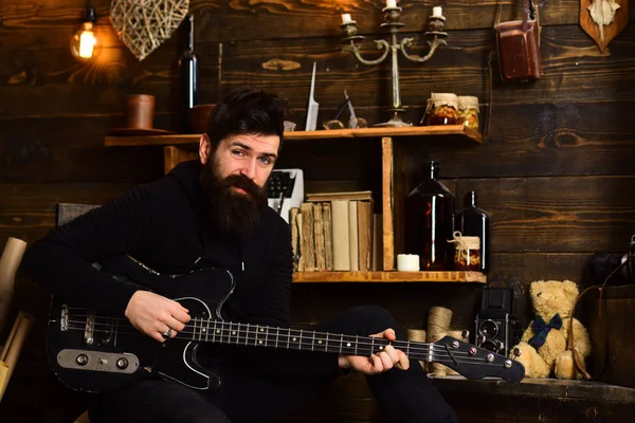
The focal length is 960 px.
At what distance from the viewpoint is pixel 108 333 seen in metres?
2.33

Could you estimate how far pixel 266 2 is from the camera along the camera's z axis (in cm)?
342

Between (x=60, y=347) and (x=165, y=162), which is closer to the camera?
(x=60, y=347)

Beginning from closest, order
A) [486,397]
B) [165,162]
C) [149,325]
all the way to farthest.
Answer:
[149,325]
[486,397]
[165,162]

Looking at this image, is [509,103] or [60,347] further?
[509,103]

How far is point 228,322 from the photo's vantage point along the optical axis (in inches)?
90.6

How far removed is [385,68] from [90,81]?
111 centimetres

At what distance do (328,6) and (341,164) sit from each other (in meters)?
0.55

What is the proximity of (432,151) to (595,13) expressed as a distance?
26.8 inches

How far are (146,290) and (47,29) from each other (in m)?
1.67

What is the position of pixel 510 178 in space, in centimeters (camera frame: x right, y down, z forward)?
(63, -11, 317)

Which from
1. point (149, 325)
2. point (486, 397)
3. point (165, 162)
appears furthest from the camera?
point (165, 162)

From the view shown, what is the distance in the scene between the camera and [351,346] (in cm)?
223

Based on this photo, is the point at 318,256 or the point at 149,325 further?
the point at 318,256

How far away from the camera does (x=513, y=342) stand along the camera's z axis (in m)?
2.99

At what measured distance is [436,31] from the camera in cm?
312

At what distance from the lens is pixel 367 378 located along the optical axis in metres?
2.25

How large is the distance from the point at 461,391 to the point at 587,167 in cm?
87

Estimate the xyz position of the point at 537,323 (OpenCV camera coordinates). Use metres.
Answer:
(0.68, 0.35, 3.00)

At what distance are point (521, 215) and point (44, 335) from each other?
1781mm

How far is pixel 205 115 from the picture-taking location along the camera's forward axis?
3180mm

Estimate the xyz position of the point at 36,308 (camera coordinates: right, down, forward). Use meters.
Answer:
(-1.04, 0.36, 3.56)

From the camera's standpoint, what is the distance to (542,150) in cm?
314
